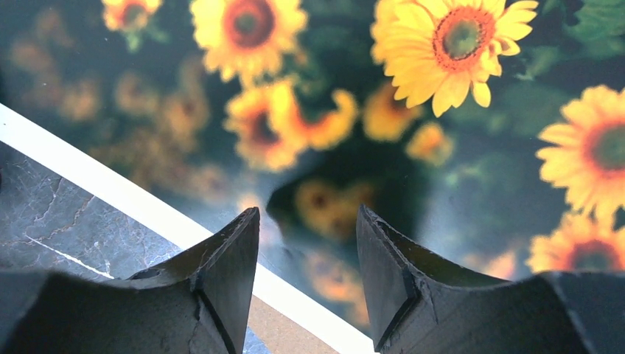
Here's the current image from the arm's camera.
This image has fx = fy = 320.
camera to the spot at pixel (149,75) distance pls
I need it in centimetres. about 16 centimetres
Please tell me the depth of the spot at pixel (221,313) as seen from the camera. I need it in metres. about 0.08 metres
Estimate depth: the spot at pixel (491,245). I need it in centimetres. about 14 centimetres
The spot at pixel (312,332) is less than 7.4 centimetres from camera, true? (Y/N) N
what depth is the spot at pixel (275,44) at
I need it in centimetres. about 15 centimetres
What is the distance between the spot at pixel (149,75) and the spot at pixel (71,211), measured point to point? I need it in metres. about 0.10 metres
